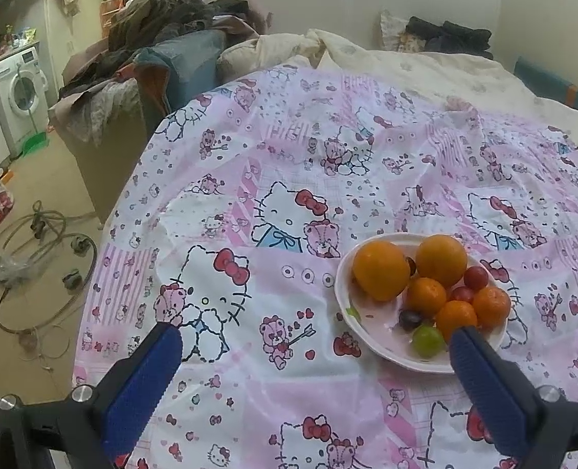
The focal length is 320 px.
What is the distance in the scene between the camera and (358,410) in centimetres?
23.1

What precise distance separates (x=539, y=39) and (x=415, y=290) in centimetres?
169.0

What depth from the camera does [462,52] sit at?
1207 millimetres

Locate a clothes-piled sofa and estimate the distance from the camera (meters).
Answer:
(150,62), 0.395 meters

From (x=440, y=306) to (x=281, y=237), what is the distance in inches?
7.72

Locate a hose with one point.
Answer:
[32,261]

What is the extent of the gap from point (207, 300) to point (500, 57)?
182.5 cm

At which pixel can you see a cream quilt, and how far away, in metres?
(441, 62), 1.107 metres

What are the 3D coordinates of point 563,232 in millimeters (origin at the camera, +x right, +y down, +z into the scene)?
(434, -4, 359)

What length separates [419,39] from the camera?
4.063 feet

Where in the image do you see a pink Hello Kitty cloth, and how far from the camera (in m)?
[262, 225], 0.382 m

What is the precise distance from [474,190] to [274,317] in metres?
0.410

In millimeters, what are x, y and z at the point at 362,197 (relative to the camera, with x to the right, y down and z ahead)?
(107, -54, 447)

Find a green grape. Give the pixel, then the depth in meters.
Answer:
(428,340), 0.265 meters

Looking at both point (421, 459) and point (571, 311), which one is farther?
point (571, 311)

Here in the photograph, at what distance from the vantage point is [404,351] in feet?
0.896

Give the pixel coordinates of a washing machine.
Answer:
(22, 97)

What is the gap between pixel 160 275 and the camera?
1.027 feet

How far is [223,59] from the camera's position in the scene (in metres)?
0.739

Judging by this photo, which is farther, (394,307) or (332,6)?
(332,6)

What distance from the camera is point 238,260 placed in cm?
33.4

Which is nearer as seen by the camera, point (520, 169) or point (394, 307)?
point (394, 307)

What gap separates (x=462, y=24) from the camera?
1.266 meters
